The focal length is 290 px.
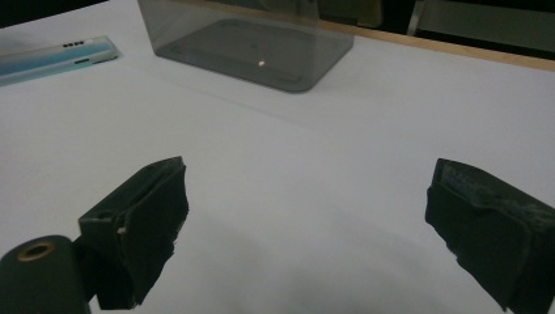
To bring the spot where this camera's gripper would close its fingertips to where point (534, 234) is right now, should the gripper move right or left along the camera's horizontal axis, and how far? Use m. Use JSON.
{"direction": "right", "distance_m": 0.043}

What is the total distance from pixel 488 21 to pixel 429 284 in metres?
1.71

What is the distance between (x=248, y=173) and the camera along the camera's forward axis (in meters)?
0.21

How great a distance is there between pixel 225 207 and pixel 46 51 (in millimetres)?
367

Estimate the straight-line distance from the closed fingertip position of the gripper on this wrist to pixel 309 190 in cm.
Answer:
8.9

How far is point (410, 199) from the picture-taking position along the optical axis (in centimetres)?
19.1

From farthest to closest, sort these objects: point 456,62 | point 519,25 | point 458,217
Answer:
1. point 519,25
2. point 456,62
3. point 458,217

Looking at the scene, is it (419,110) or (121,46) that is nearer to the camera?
(419,110)

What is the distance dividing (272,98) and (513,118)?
0.732ft

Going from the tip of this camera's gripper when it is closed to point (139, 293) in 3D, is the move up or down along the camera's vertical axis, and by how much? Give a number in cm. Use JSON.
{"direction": "down", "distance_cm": 2.5}

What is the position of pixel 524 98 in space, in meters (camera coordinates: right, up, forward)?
(0.247, 0.058, 0.282)

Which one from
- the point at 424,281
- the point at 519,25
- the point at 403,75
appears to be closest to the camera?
the point at 424,281

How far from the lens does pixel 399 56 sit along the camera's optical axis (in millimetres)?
357

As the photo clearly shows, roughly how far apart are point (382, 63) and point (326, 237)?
25.5cm

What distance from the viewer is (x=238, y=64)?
0.988 feet

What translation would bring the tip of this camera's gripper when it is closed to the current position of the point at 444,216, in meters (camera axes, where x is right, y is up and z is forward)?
(0.039, -0.011, -0.031)

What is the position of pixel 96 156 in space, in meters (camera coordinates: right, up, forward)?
(-0.144, 0.000, 0.225)

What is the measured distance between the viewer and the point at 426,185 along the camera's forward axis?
201 millimetres

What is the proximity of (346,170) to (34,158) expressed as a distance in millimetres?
243

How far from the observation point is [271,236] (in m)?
0.17

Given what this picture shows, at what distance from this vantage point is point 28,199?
0.635ft

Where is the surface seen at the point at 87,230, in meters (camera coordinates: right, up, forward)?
(-0.041, -0.016, 0.061)

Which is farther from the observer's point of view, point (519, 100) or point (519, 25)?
point (519, 25)

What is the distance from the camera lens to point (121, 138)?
241 mm

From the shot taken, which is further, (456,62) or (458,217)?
(456,62)

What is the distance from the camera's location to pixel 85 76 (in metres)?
0.33

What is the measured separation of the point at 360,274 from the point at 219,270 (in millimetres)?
77
